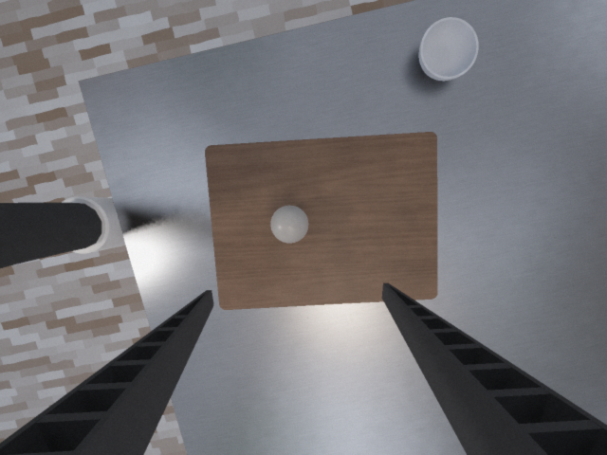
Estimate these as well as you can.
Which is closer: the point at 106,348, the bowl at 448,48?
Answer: bowl at 448,48
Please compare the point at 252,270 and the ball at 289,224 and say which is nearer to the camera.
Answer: ball at 289,224
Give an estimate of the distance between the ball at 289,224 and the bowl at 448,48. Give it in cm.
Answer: 35.4
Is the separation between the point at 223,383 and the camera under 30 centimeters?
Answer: No.
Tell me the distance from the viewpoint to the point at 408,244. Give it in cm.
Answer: 36.9
